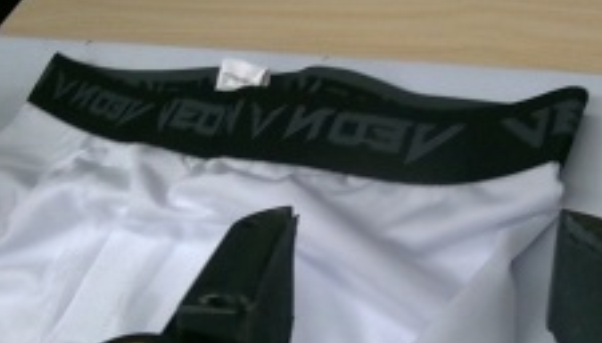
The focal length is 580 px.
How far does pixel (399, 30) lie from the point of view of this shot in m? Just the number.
0.299

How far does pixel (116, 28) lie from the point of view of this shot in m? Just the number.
0.446

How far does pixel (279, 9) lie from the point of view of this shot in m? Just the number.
0.358

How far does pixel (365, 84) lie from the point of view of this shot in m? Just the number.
0.245

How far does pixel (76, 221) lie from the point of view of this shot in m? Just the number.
0.303

